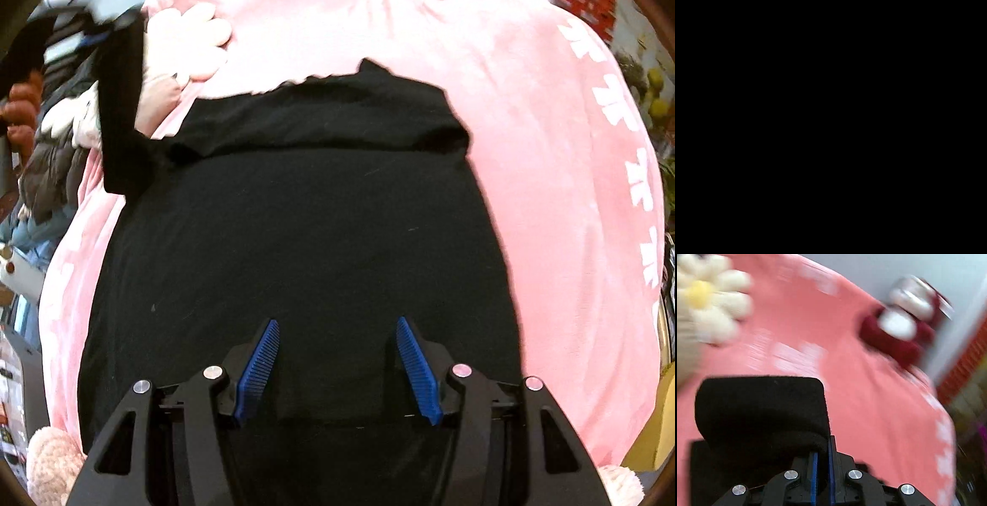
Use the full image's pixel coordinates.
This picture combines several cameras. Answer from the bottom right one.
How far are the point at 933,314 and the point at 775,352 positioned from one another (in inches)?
34.46

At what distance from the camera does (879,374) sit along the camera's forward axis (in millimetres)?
806

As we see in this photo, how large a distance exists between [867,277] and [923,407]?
877 mm

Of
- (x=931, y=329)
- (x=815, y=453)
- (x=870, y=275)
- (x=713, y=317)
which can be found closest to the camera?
(x=815, y=453)

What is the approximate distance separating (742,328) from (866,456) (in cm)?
71.6

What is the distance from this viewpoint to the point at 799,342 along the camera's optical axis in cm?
77.3

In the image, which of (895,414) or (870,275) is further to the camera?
(870,275)

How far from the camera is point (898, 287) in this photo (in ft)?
3.248

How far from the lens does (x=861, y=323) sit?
0.915 meters

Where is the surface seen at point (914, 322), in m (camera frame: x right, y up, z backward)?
(0.469, 0.337, -0.836)

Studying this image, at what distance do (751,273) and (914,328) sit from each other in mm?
911

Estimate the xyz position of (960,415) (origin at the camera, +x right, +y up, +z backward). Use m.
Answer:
(1.114, -0.265, -1.114)

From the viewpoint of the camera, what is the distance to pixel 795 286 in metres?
0.768

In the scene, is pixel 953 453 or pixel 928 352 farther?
pixel 928 352

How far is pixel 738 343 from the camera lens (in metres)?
0.608

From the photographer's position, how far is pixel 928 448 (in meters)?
0.542

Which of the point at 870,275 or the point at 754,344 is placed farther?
the point at 870,275

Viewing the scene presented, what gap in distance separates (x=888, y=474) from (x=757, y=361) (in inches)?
23.63

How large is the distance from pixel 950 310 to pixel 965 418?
0.991 meters

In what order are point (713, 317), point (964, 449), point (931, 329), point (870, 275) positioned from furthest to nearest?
point (964, 449), point (870, 275), point (931, 329), point (713, 317)

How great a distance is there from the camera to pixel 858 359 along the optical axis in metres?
0.860

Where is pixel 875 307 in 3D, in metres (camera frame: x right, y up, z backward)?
(0.274, 0.460, -0.972)

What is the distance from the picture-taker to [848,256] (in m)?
0.875
